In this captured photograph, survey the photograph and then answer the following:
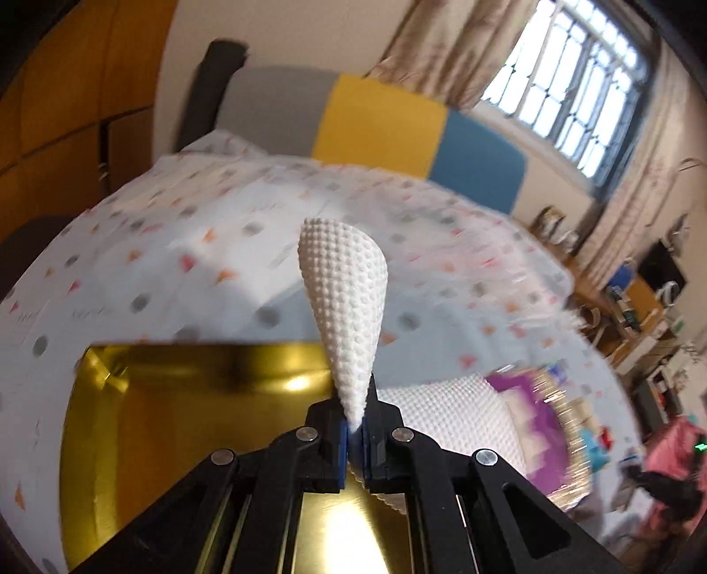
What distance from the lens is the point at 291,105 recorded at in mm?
684

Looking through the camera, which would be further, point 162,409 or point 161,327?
point 161,327

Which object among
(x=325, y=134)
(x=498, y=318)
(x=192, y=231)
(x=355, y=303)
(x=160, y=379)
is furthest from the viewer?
(x=325, y=134)

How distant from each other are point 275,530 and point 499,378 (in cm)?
18.7

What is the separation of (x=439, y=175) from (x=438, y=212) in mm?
209

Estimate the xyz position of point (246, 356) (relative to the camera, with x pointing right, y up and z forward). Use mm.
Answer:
(-98, -45, 239)

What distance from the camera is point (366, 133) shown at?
28.96 inches

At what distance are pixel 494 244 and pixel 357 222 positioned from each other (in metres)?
0.35

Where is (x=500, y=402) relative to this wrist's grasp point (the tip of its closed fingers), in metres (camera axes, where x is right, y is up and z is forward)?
(0.099, -0.027, 0.021)

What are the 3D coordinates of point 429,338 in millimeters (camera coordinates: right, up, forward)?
(113, -44, 379)

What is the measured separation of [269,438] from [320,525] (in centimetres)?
9.4

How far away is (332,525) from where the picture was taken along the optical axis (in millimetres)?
180

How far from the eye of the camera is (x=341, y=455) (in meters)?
0.07

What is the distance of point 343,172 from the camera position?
30.33 inches

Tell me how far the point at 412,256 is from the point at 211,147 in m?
0.76

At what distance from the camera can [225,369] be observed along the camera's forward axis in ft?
0.80

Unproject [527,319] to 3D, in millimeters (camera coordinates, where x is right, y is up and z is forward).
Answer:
(371, -24, 484)

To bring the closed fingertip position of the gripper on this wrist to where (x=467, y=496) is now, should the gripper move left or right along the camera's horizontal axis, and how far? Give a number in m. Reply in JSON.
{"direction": "right", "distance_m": 0.033}

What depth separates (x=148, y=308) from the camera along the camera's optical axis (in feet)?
0.89

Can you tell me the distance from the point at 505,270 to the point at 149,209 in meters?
0.78

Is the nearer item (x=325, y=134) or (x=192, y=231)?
(x=192, y=231)

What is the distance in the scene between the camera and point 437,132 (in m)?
0.73

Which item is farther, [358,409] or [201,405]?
[201,405]

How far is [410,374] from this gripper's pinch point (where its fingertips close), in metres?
0.21

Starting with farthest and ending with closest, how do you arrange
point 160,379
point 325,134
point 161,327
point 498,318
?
point 325,134, point 498,318, point 161,327, point 160,379

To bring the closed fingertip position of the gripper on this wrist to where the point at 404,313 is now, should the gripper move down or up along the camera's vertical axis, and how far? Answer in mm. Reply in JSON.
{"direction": "up", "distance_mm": 28}

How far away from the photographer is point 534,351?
1.437ft
